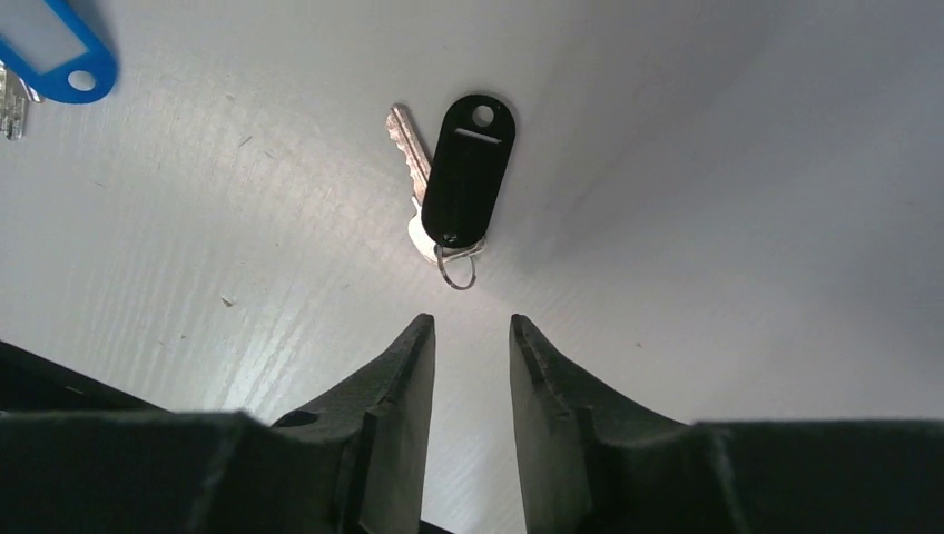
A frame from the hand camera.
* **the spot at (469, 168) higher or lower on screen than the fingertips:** higher
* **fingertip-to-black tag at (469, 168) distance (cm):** 4.7
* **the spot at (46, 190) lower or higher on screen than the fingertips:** higher
